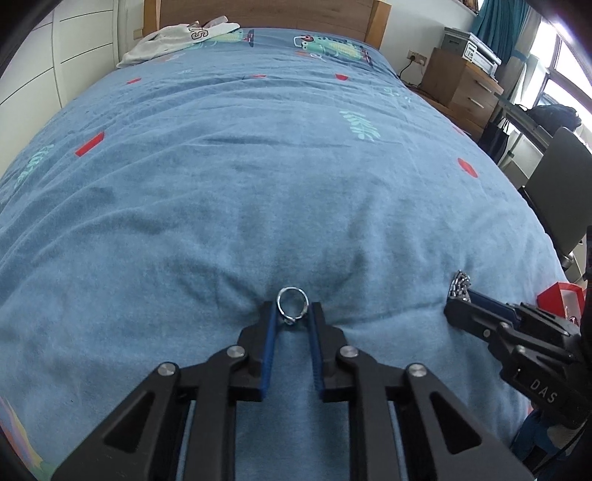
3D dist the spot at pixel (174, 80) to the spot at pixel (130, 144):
11.3 inches.
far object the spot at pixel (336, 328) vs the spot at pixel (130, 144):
The spot at pixel (130, 144).
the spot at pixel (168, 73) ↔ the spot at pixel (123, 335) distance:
23.4 inches.
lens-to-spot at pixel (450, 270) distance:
5.6 inches.
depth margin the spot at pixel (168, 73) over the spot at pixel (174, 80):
2.1 inches.
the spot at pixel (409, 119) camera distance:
13.4 inches.
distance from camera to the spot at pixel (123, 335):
3.4 inches.
